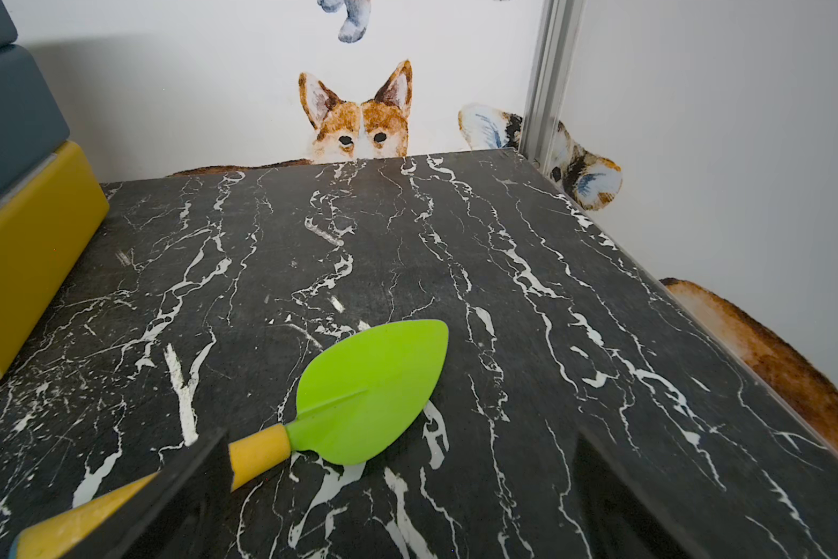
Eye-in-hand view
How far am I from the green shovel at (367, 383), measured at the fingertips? 5.1in
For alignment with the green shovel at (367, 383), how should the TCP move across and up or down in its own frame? left: 0.9in, then down: 3.2in
